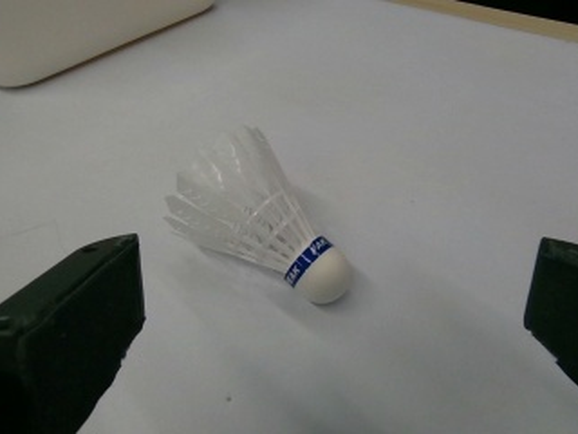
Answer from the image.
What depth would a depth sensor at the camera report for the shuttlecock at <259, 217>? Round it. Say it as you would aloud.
sixteen centimetres

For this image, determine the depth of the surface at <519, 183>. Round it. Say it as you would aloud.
twenty-one centimetres

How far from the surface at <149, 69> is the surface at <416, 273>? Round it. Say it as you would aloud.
twenty-nine centimetres

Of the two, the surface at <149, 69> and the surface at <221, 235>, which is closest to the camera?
the surface at <221, 235>

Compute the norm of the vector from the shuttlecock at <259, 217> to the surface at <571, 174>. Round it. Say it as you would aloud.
eighteen centimetres

